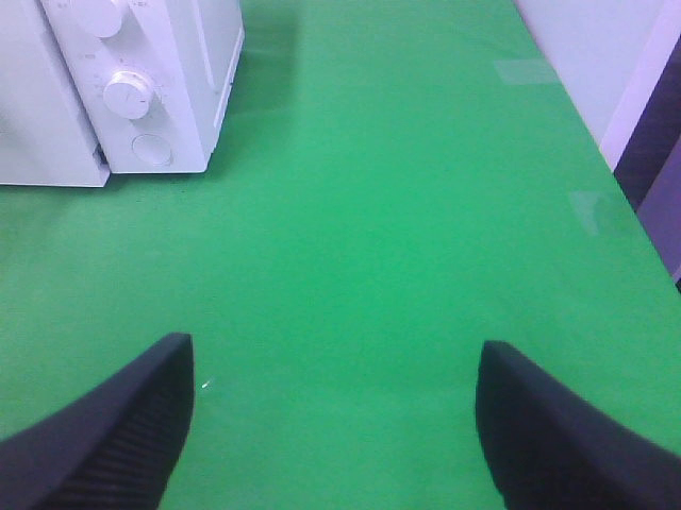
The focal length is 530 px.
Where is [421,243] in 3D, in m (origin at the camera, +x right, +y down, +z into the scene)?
(0.073, 0.008, 0.481)

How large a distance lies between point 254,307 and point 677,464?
0.38 meters

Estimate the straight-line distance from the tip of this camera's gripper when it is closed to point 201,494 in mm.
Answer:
275

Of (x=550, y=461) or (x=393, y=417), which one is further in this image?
(x=393, y=417)

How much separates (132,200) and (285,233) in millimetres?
156

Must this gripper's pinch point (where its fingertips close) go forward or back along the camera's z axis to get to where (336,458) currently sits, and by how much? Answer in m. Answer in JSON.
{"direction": "forward", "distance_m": 0.236}

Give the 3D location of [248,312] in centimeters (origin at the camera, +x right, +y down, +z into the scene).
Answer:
(-7.5, 6.3, 43.2)

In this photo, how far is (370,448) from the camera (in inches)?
14.19

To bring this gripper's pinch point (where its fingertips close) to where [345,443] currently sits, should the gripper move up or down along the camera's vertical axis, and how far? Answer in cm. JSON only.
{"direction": "down", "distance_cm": 11.0}

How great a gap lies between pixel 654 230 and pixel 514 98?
2.979 feet

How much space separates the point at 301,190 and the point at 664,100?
1.04 m

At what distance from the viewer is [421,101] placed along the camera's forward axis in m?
0.63

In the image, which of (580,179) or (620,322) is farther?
(580,179)

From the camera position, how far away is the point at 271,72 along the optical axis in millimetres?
669

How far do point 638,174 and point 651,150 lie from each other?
0.240 ft

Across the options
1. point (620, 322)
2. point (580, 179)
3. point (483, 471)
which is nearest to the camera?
point (483, 471)

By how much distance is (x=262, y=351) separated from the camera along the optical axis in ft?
1.34

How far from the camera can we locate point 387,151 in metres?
0.57

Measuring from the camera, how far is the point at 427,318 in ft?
1.41

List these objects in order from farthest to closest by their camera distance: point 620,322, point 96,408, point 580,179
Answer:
point 580,179, point 620,322, point 96,408

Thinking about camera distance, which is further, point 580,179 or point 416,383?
point 580,179

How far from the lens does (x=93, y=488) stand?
2.56 inches

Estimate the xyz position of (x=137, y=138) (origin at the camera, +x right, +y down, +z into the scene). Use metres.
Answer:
(-0.184, -0.088, 0.485)

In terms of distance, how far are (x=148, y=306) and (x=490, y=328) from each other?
0.28 m

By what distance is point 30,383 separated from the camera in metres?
0.39

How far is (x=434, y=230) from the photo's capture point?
1.618 ft

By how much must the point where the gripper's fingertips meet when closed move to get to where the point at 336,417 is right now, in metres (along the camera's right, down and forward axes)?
(-0.003, 0.097, 0.255)
